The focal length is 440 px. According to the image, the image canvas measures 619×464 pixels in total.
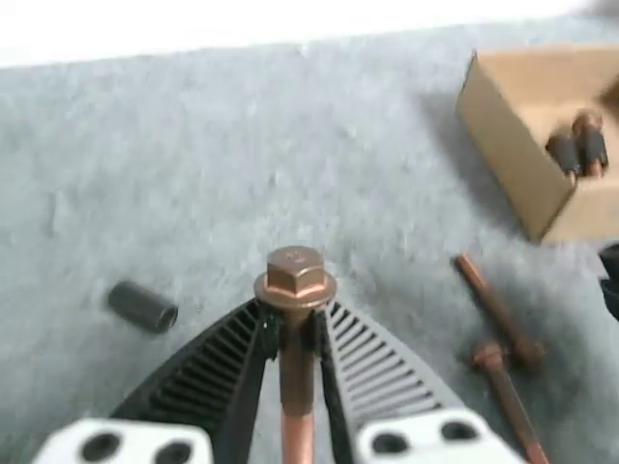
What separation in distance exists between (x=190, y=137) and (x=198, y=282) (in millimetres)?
136

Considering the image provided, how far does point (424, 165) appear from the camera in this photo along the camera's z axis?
0.321 meters

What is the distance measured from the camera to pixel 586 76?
36.1 centimetres

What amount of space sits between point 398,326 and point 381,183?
0.112 m

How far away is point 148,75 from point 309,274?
1.163ft

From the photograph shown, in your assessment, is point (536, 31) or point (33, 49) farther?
point (536, 31)

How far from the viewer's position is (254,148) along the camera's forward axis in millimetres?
332

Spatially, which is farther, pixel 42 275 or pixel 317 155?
pixel 317 155

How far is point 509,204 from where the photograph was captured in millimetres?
298

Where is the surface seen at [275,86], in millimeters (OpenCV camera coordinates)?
(-30, -129, 386)

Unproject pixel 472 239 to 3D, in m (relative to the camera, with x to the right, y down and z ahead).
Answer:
(0.103, 0.004, 0.276)

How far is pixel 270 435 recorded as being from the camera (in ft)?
0.657

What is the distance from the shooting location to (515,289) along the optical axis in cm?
25.3

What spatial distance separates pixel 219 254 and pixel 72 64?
271 millimetres

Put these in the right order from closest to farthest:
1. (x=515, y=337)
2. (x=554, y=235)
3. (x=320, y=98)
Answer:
(x=515, y=337) → (x=554, y=235) → (x=320, y=98)

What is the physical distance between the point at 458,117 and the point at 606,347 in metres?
0.206

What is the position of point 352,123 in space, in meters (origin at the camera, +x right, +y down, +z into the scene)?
(0.035, -0.088, 0.353)

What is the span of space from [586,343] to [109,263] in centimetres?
27.0

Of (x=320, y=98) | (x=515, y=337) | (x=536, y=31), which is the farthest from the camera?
(x=536, y=31)

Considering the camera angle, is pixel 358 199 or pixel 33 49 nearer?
pixel 358 199

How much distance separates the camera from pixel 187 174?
1.022 ft

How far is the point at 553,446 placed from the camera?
0.199 metres

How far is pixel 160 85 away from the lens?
382 mm
